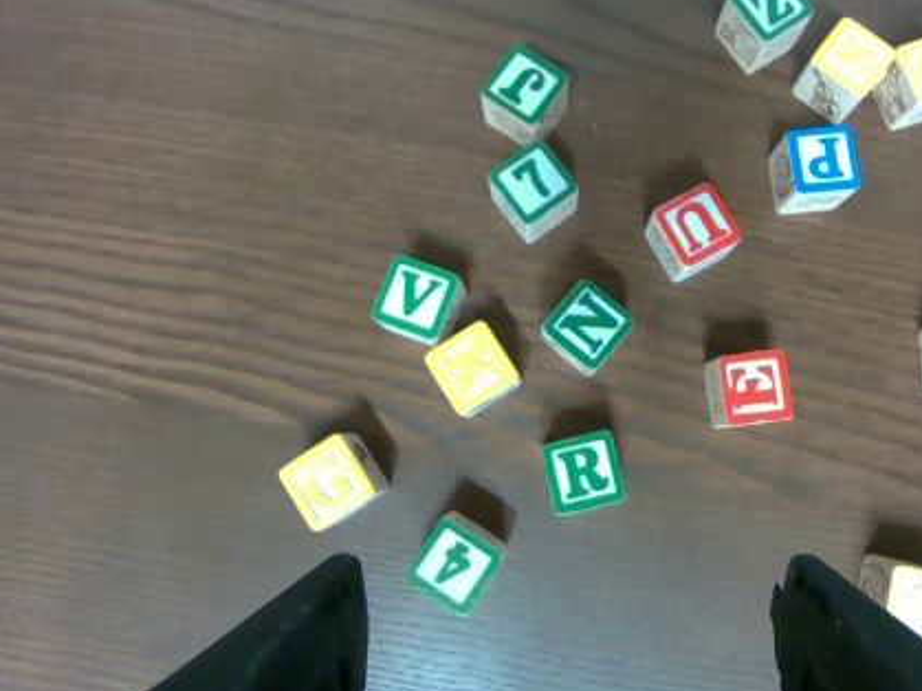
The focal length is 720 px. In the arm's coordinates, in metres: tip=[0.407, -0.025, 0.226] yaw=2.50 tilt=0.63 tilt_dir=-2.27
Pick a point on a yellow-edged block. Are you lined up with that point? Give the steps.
Yellow-edged block: pixel (469, 366)
Where the gripper would land if it went straight down: (538, 504)
Error right in the picture ≈ -0.031 m
Error up in the picture ≈ 0.058 m
Picture right, in the arm's axes = (cos(yaw), sin(yaw)) = (cos(2.50), sin(2.50)) = (-0.801, 0.598)
Picture up, in the arm's axes = (-sin(yaw), cos(yaw)) = (-0.598, -0.801)
Move = error right * picture right + error up * picture up = -0.031 * (-0.801, 0.598) + 0.058 * (-0.598, -0.801) = (-0.010, -0.065) m
Target = tip + move = (0.407, -0.025) + (-0.010, -0.065) = (0.397, -0.090) m
Distance to move = sqrt((-0.010)^2 + (-0.065)^2) = 0.066 m
Lined up (within 0.02 m)? 0.066 >= 0.02, so no
